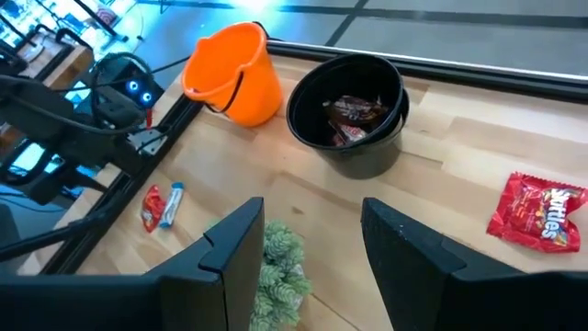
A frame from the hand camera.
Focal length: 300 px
**Along the approach axis, how far is the black bucket near 358,74 ahead of the jaws (cm)?**
33.1 centimetres.

**How much does the wrist need to advance for the fingertips to be even with the red candy near 529,222 (cm)?**
17.0 centimetres.

**To point directly at the black bucket near 358,74, which way does the arm need to shift in the wrist camera view, upward or downward?**
Up.

**how far is the red candy near 529,222 off the gripper centerline, left or right (cm)?**
Right by 23.5 centimetres.

**Is the black bucket near 358,74 on the gripper's right or left side?**
Right.

